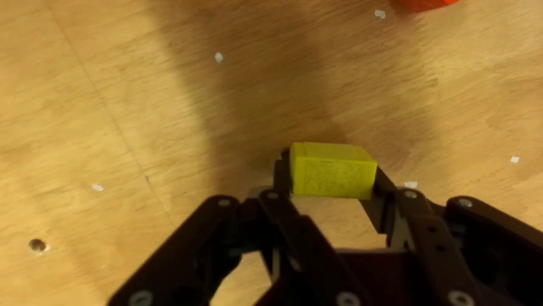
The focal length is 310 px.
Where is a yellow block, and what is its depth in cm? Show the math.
Location: (335, 178)
Endpoints: (290, 168), (375, 173)
Size in pixels = √((375 − 290)² + (173 − 168)²) = 85 px
Physical size ≈ 3.9 cm
Depth = focal length × physical size ÷ size in pixels = 310 × 3.9 ÷ 85 = 14.2 cm
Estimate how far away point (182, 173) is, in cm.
17.7
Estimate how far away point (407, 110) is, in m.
0.173
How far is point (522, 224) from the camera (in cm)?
10.7
